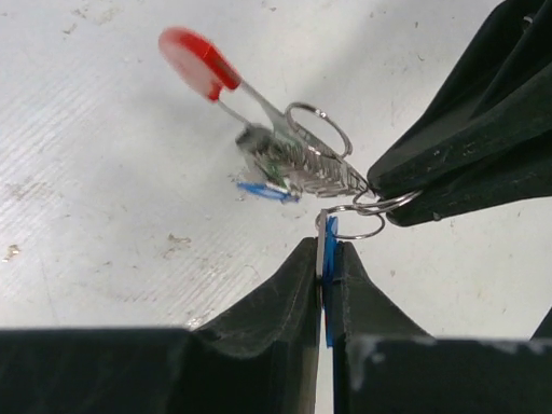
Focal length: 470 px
Query: Does the point at (512, 156) lie beyond 0.3 meters of the camera? (yes/no)
Result: no
Query: Does the point at (32, 271) lie beyond 0.6 meters of the camera? (yes/no)
Result: no
Query: Does the point at (410, 302) lie beyond 0.94 meters of the camera? (yes/no)
Result: no
Query: Does the point at (520, 348) lie beyond 0.018 meters of the camera? (yes/no)
Result: yes
Query: Does the point at (205, 159) lie beyond 0.2 meters of the camera? (yes/no)
Result: yes
Query: Does the point at (499, 315) lie beyond 1 meter of the camera? (yes/no)
Result: no
